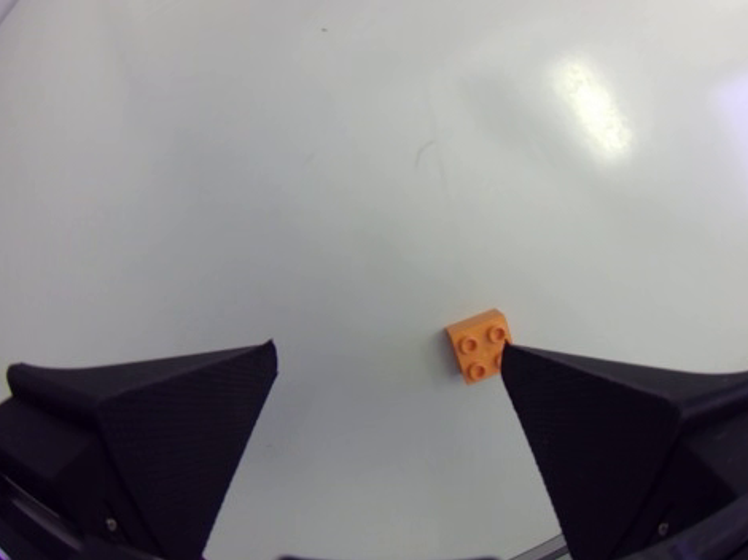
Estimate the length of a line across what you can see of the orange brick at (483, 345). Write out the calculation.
True size ≈ 3.1 cm
Edges: (456, 356), (510, 335)
Size in pixels = √((510 - 456)² + (356 - 335)²) = 58 px
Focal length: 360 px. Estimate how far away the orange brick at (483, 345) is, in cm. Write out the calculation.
Distance from the camera = focal length × true size / size in pixels = 360 × 3.1 / 58 = 19.2 cm
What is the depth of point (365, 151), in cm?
19.8
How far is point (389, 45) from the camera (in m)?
0.194
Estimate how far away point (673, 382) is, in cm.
4.7
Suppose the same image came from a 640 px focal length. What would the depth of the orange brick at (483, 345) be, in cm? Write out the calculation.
Distance from the camera = focal length × true size / size in pixels = 640 × 3.1 / 58 = 34.2 cm
